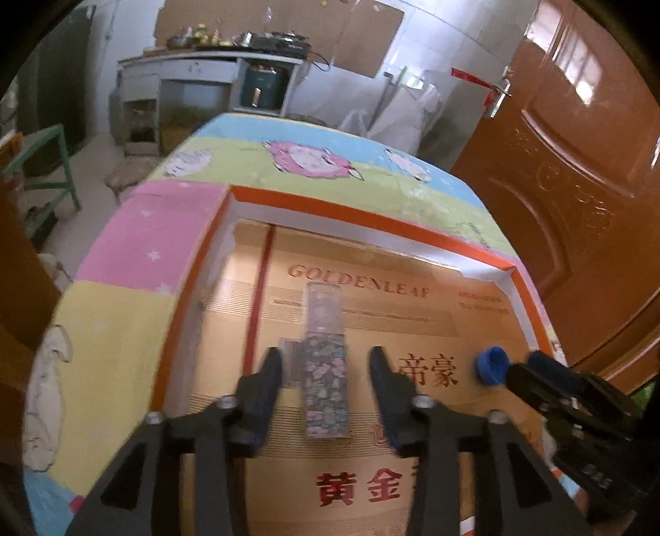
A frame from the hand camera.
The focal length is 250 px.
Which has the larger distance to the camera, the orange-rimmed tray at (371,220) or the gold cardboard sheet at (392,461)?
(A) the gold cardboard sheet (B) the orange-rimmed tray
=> B
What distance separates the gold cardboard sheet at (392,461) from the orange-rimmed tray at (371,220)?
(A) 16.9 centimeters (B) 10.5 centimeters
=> A
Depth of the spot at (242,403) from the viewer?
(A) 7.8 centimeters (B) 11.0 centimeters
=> A
